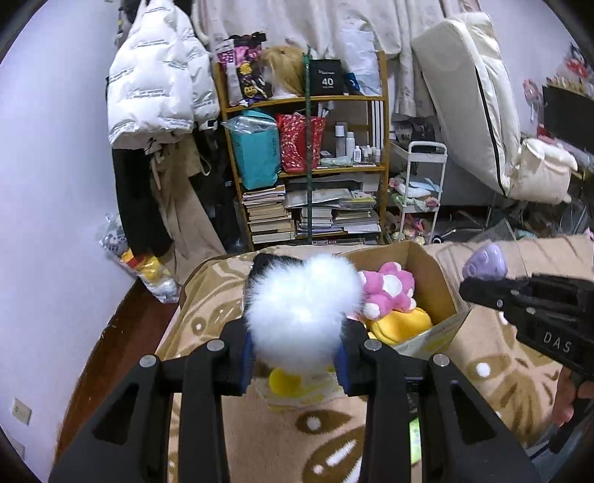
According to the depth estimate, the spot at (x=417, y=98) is 905 millimeters from the camera.
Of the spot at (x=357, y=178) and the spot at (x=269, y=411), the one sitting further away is the spot at (x=357, y=178).
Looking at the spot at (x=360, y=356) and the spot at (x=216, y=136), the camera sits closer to the spot at (x=360, y=356).
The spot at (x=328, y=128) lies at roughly 1024 millimeters from the camera.
